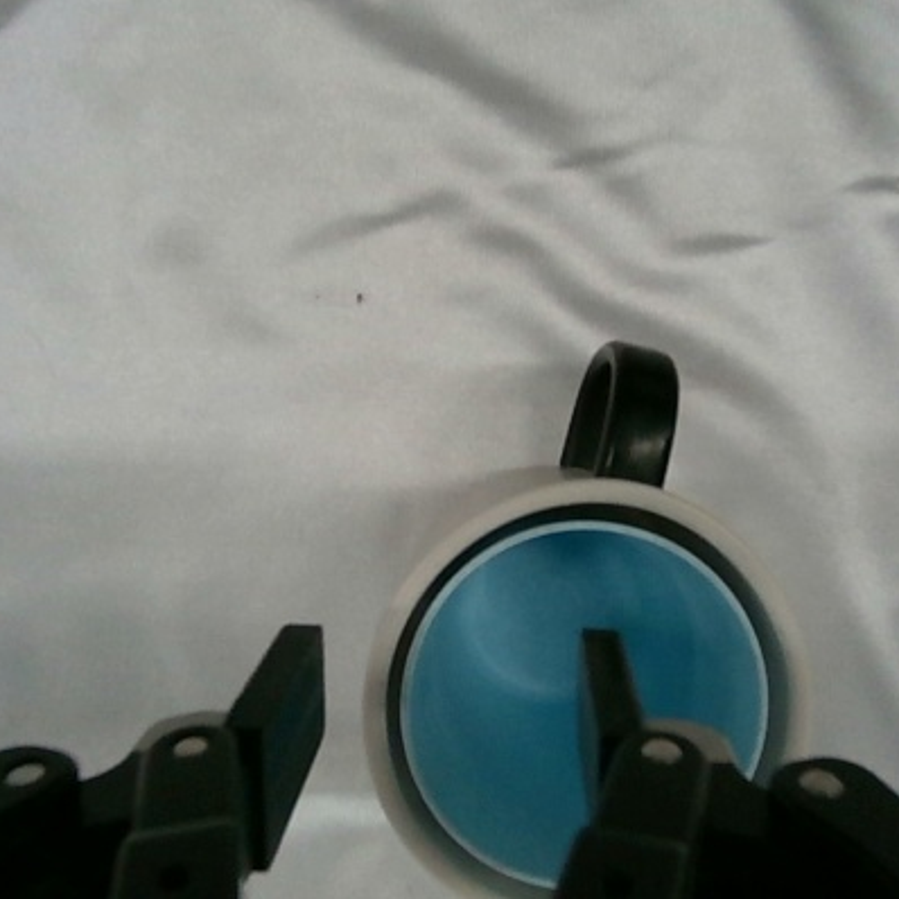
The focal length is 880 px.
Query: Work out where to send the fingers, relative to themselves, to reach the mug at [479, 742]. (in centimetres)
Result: 0.5 centimetres to the right / 2.7 centimetres down / 3.4 centimetres forward.
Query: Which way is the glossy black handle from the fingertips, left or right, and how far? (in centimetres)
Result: 3.8 centimetres to the right.
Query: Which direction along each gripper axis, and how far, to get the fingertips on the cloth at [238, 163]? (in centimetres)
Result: 7.0 centimetres to the left / 11.4 centimetres up / 11.0 centimetres forward.
